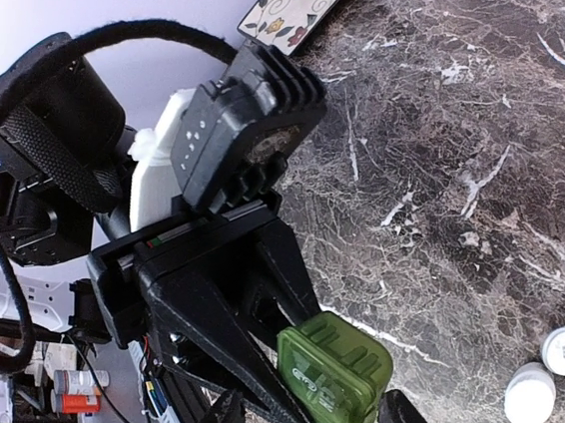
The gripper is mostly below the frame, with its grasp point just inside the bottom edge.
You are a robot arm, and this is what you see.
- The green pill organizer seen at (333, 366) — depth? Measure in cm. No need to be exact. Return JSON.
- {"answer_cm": 10}
